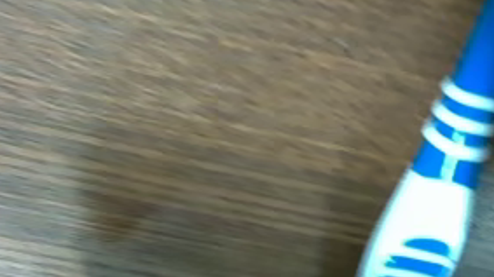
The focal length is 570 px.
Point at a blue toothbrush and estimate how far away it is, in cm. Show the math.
Position in the image: (412, 253)
Edge pixels: (404, 178), (470, 209)
Apparent size = sqrt((470 - 404)^2 + (209 - 178)^2) = 73 px
True size: about 1.1 cm
Distance = focal length * true size / apparent size = 570 * 1.1 / 73 = 8.6 cm
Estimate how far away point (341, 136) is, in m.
0.09
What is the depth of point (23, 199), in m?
0.10
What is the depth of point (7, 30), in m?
0.08
